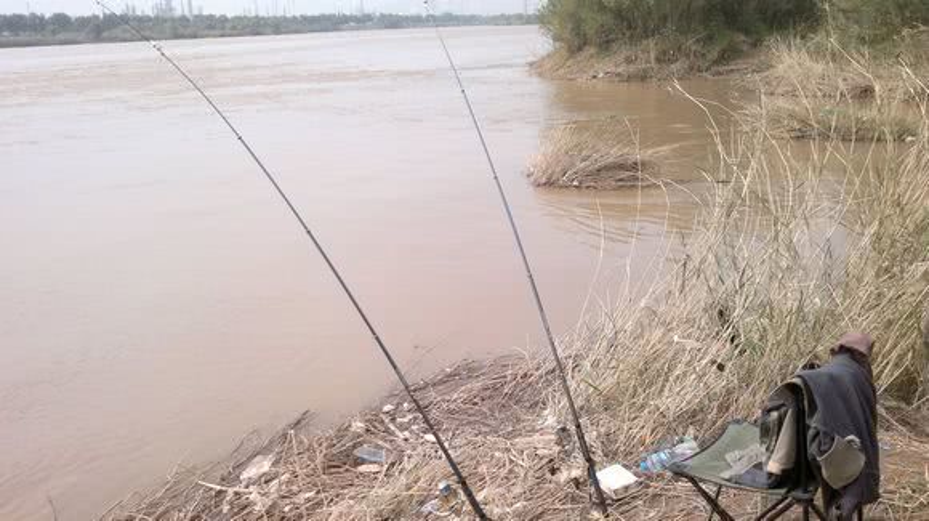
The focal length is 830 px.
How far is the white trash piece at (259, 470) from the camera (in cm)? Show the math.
Opposite edges: (239, 479), (275, 455)
Physical size: about 19.3 cm
Size in pixels = sqrt((275 - 239)^2 + (479 - 455)^2) = 43 px
Distance from the camera = focal length * physical size / size in pixels = 830 * 19.3 / 43 = 372.5 cm
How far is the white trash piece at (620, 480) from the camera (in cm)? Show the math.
Opposite edges: (602, 490), (631, 470)
Physical size: about 12.5 cm
Size in pixels = sqrt((631 - 602)^2 + (490 - 470)^2) = 35 px
Distance from the camera = focal length * physical size / size in pixels = 830 * 12.5 / 35 = 296.4 cm
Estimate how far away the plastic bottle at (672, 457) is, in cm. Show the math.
Opposite edges: (639, 470), (698, 442)
Physical size: about 24.0 cm
Size in pixels = sqrt((698 - 639)^2 + (470 - 442)^2) = 65 px
Distance from the camera = focal length * physical size / size in pixels = 830 * 24.0 / 65 = 306.5 cm
